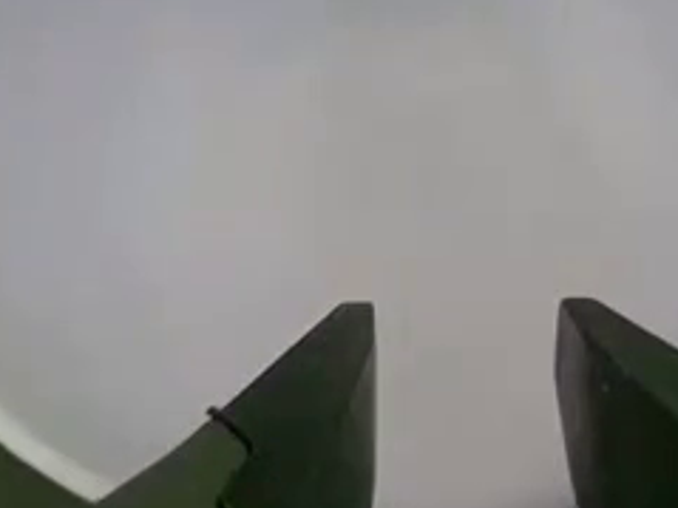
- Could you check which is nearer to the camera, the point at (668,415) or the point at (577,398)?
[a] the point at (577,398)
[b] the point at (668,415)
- b
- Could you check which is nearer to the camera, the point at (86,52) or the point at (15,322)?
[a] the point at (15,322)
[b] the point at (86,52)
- a
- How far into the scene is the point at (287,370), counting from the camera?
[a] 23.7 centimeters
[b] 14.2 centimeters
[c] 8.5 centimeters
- c
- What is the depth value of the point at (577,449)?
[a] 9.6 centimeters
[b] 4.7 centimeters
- a
